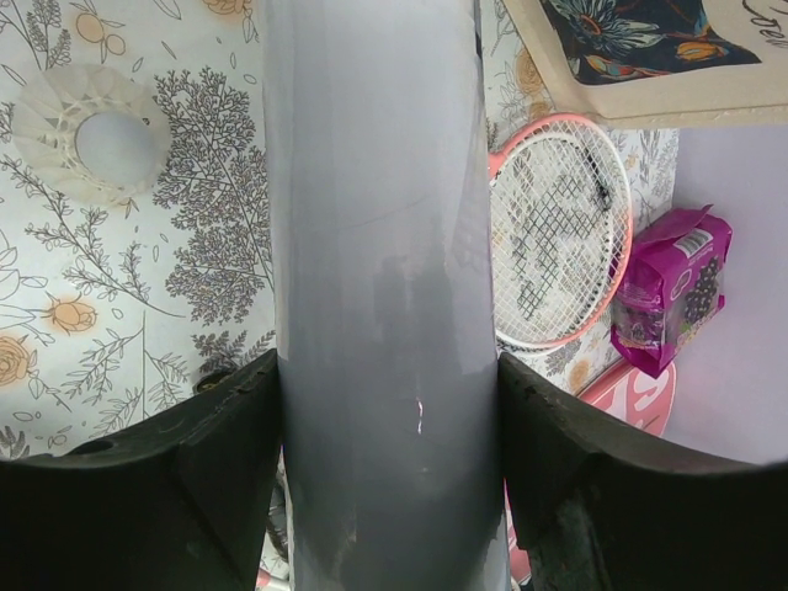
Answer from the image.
**Question:** Scanning the image from left to right, is the white tube passed before the shuttlecock?
**Answer:** No.

**Question:** Is a leftward sweep from the image centre the one that risks meeting the shuttlecock?
**Answer:** Yes.

**Question:** To make 'the white tube is ___ the camera than the shuttlecock' true, which would you put in the blank, closer to or farther from?
**Answer:** Closer to.

